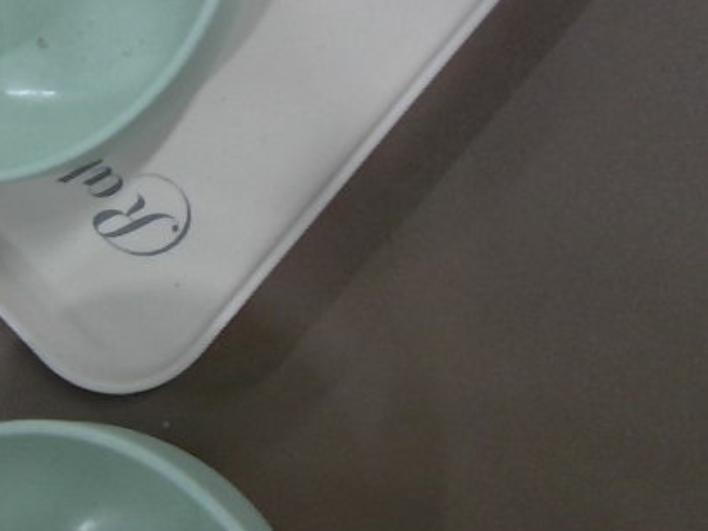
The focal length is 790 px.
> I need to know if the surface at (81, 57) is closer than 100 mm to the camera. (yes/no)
No.
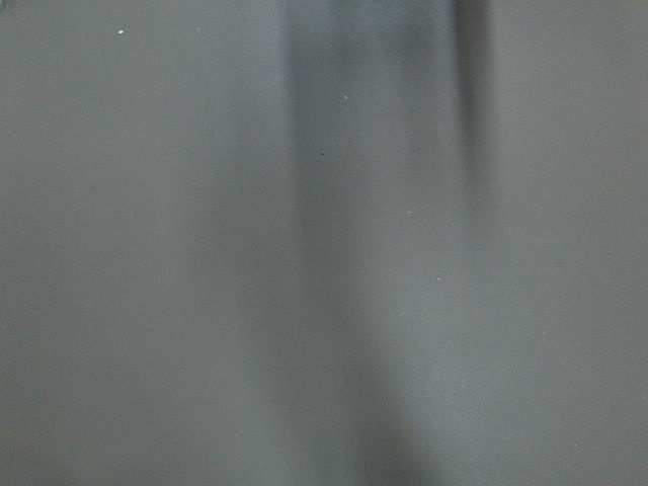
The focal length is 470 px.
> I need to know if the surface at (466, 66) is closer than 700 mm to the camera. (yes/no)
Yes.
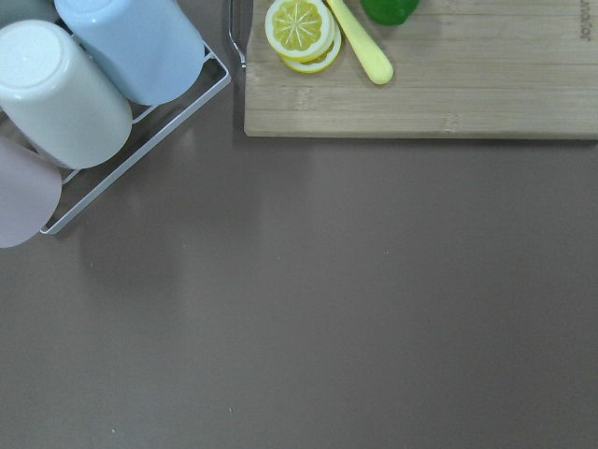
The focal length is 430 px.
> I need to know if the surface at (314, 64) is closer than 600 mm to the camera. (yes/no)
Yes.
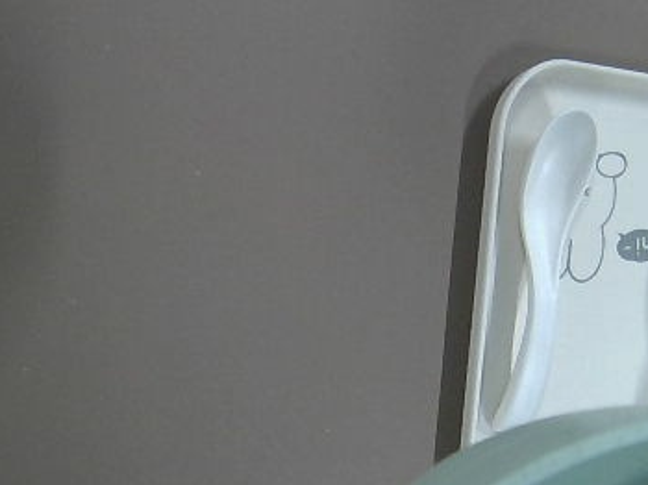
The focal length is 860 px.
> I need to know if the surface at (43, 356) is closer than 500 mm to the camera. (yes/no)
Yes.
